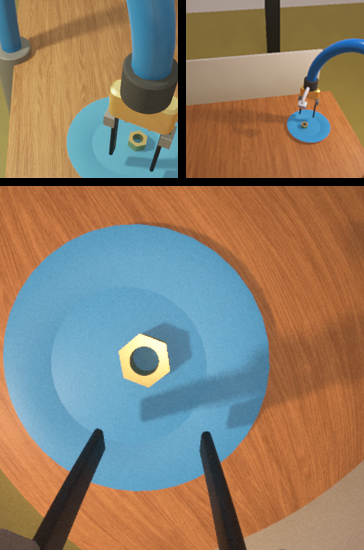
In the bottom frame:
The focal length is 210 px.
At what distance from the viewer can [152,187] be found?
0.132 metres

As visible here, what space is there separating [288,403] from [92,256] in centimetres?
20.3

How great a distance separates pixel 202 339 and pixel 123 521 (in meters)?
0.220

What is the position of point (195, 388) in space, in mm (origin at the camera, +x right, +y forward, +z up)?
(11, 163, -16)

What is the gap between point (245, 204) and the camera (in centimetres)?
14.0

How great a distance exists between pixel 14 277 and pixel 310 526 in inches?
26.25

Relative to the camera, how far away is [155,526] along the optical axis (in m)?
0.197

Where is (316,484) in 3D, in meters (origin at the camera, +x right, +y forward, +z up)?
(0.174, 0.203, -0.144)

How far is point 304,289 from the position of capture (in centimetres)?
15.7

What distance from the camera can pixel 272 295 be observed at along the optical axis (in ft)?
0.515

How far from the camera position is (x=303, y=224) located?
14.5cm

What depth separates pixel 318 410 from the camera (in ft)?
0.593

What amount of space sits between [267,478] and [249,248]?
8.67 inches

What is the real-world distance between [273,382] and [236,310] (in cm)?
7.1

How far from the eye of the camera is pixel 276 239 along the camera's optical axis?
148 mm

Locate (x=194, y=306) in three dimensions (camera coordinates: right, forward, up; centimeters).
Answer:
(1.0, 14.8, 4.5)

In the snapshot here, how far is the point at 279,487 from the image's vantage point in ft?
0.646

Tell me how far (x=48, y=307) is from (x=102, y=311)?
0.147 ft
